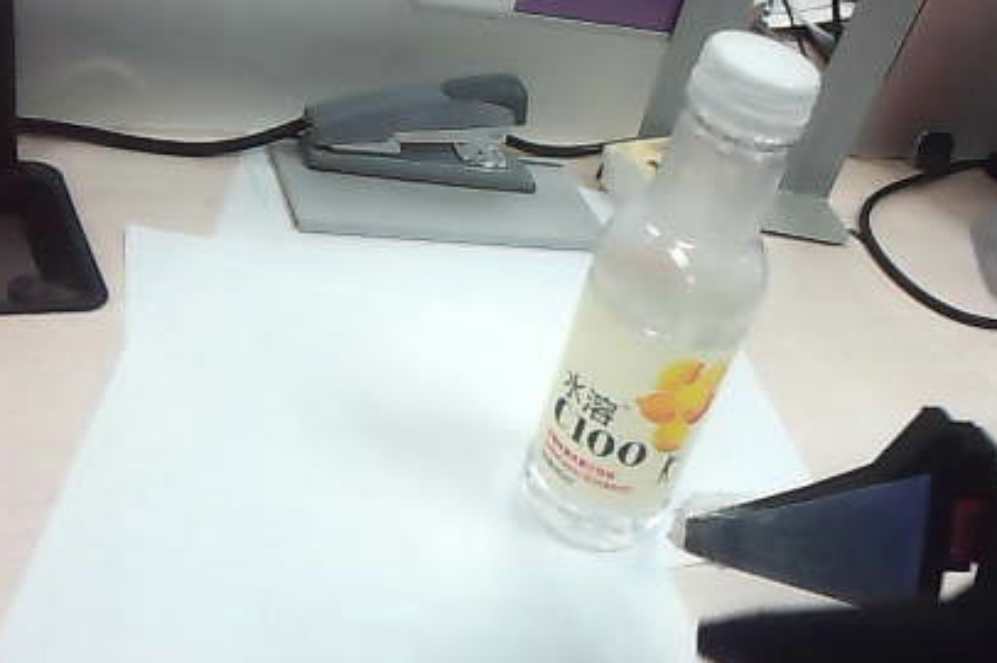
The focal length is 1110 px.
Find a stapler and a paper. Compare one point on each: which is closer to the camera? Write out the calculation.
Stapler: pixel (416, 131), depth ≈ 61.7 cm
Paper: pixel (300, 651), depth ≈ 38.2 cm
Comparison: 38.2 < 61.7
Closer: paper
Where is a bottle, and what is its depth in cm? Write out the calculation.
Position in the image: (678, 273)
Edge pixels: (564, 536), (776, 42)
Apparent size = √((776 − 564)² + (536 − 42)²) = 538 px
Physical size ≈ 20.4 cm
Depth = focal length × physical size ÷ apparent size = 1110 × 20.4 ÷ 538 = 42.1 cm
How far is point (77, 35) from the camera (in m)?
0.543
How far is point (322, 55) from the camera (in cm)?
60.5
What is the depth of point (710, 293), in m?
0.387
